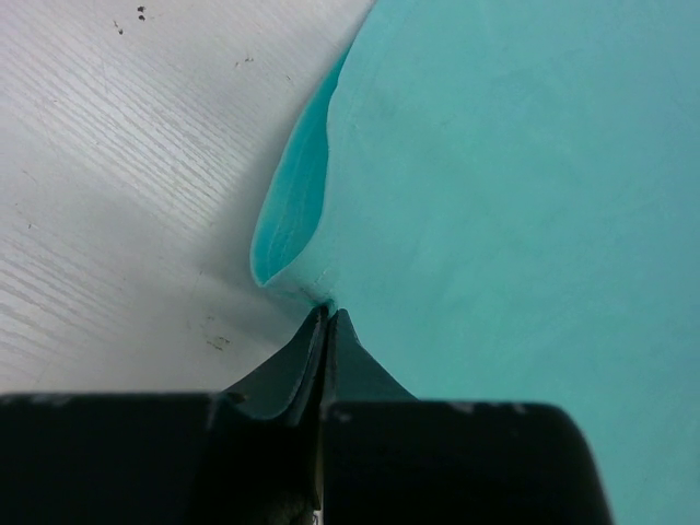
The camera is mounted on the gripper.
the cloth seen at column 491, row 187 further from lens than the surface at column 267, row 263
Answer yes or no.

yes

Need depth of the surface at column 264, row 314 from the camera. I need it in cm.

19.9 centimeters

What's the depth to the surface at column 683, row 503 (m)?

0.417 meters

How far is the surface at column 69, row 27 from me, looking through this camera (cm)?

15.3 centimeters

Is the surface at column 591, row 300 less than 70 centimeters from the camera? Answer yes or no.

yes

